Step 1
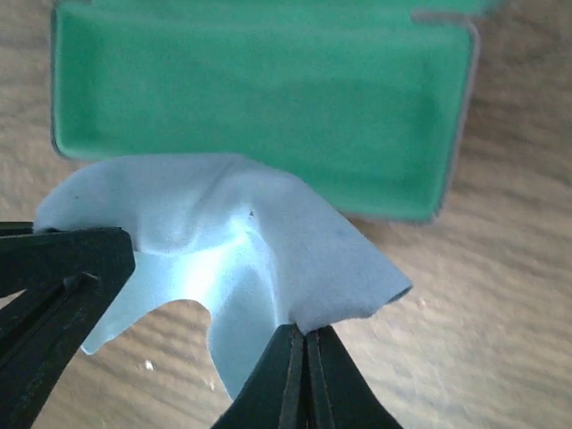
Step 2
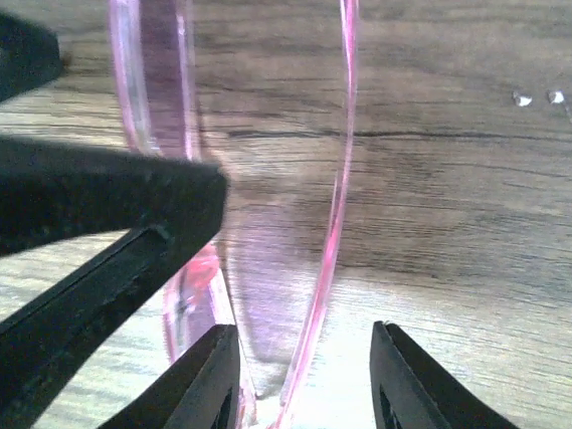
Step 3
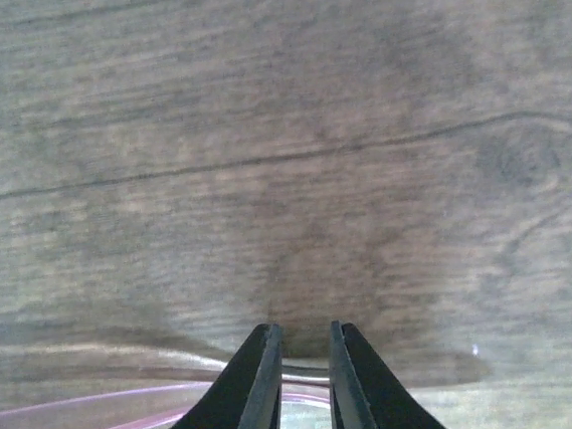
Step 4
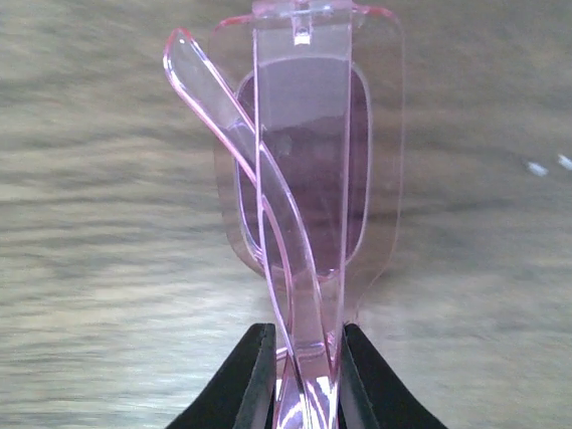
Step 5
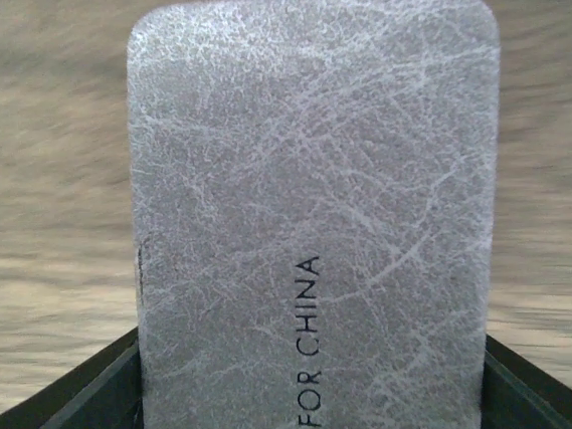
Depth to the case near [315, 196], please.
2.6 inches

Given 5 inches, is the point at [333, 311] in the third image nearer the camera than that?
yes

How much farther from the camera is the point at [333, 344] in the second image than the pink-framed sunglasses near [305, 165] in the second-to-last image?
0.9 inches

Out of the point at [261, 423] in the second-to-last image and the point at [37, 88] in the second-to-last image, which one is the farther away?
the point at [37, 88] in the second-to-last image

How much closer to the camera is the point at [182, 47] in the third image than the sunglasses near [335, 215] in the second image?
1.1 inches

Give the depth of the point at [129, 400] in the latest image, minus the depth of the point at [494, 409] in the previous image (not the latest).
-1.7 inches

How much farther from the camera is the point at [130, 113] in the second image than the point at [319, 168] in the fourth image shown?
0.9 inches

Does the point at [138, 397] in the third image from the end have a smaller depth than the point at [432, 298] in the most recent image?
no

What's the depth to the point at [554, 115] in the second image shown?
3.9 inches

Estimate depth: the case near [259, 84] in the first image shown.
6.0 inches

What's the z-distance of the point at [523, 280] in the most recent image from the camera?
5.0 inches

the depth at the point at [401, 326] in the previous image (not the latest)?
4.8 inches

